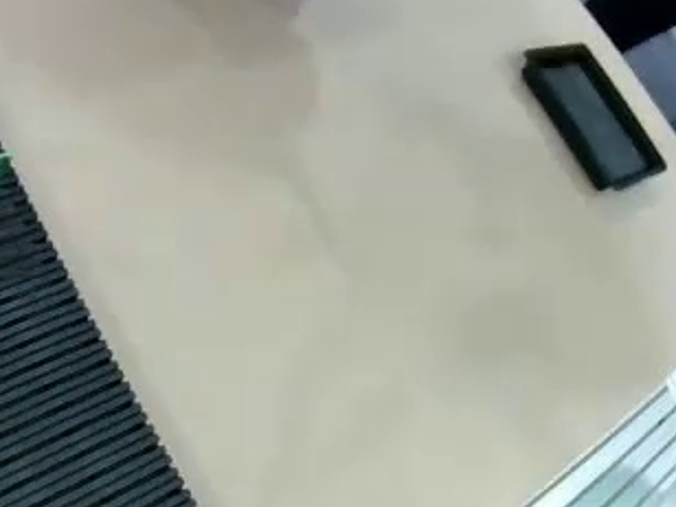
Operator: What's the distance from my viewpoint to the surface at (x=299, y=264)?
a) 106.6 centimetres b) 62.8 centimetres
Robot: b)
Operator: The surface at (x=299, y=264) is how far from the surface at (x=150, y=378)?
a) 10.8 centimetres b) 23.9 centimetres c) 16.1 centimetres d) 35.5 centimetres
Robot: c)
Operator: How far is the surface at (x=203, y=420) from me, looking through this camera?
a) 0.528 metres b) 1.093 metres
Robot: a)
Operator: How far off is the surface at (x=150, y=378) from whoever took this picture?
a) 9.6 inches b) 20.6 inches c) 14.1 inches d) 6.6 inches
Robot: b)
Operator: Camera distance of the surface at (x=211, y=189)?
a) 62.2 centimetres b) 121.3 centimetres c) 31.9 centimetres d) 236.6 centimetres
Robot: a)
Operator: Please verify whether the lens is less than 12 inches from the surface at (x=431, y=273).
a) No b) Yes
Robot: a)
